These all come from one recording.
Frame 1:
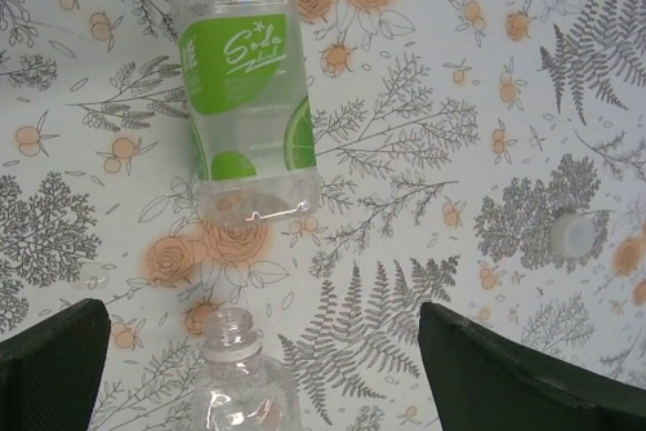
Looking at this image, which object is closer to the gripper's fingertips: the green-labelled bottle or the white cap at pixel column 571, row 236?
green-labelled bottle

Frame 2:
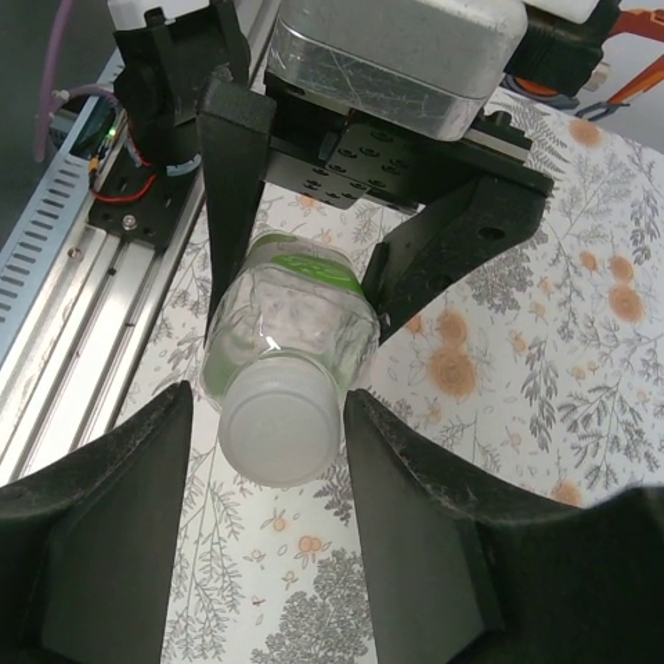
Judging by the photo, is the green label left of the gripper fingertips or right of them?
right

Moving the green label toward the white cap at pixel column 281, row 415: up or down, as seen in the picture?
down

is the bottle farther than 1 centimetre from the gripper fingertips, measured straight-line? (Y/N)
Y

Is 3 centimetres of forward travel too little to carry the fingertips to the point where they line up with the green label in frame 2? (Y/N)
Y

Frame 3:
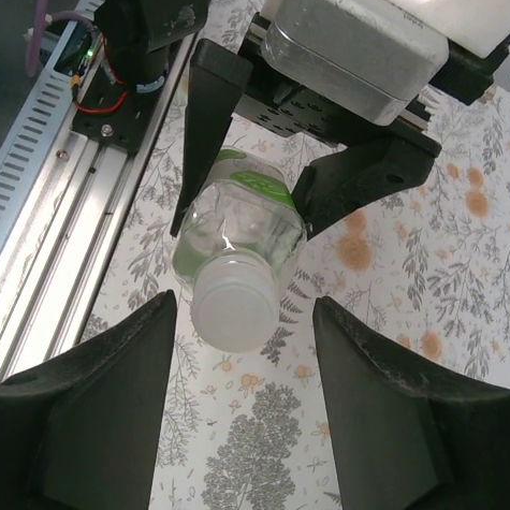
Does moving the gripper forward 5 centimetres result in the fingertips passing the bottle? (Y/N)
Y

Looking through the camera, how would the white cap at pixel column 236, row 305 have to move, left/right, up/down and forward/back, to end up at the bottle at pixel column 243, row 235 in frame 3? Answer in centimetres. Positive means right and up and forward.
+0.2, +2.6, +3.0

